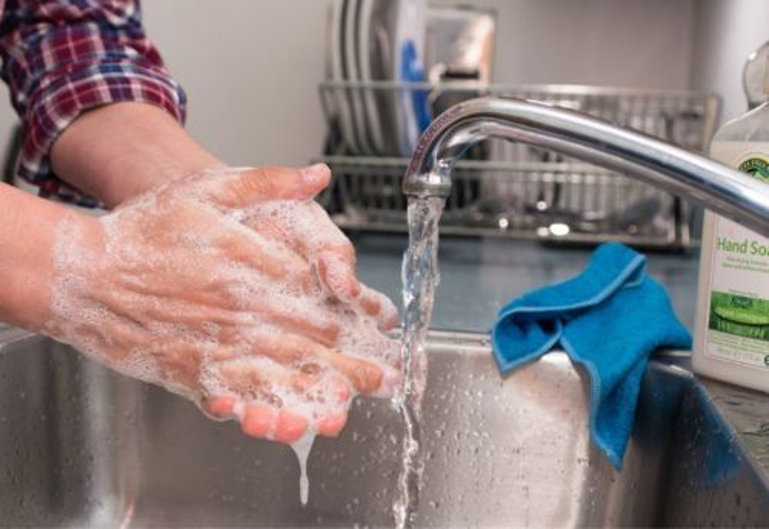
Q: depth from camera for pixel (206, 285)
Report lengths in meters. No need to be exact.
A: 0.75 meters
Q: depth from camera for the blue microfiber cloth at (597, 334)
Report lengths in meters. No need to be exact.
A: 0.90 meters
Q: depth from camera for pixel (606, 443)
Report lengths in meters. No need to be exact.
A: 0.88 meters
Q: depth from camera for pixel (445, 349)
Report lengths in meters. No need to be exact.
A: 0.93 meters
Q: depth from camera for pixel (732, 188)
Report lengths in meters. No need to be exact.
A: 0.66 meters
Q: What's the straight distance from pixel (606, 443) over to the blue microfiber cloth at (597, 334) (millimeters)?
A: 71 millimeters
